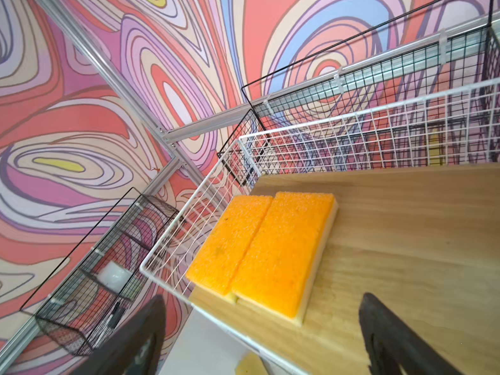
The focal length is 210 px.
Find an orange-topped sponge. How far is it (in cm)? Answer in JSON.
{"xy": [215, 264], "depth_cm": 23.0}
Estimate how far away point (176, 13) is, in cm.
46.2
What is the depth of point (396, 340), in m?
0.070
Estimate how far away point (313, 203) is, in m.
0.222
